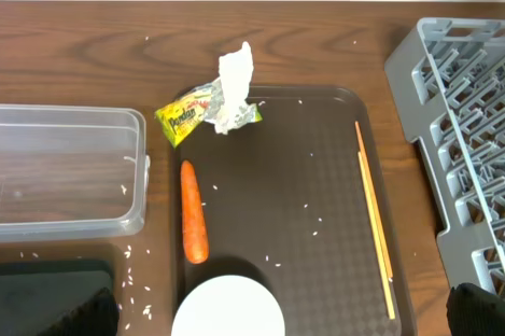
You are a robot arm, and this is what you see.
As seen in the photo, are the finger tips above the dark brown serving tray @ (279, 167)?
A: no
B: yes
A
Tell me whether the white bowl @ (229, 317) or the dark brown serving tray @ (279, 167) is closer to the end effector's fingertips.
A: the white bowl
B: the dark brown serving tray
A
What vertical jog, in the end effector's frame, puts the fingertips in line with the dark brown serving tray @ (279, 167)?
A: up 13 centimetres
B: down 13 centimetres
B
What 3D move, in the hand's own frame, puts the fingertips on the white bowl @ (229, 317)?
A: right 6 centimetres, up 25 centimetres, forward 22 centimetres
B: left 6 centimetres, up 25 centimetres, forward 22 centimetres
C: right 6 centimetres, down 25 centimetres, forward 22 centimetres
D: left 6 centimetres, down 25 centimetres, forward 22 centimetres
D
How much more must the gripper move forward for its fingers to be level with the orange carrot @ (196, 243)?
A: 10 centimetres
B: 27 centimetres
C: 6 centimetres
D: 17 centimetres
B
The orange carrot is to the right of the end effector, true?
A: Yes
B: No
B
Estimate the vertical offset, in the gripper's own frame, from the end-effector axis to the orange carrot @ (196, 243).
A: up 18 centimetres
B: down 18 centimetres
B
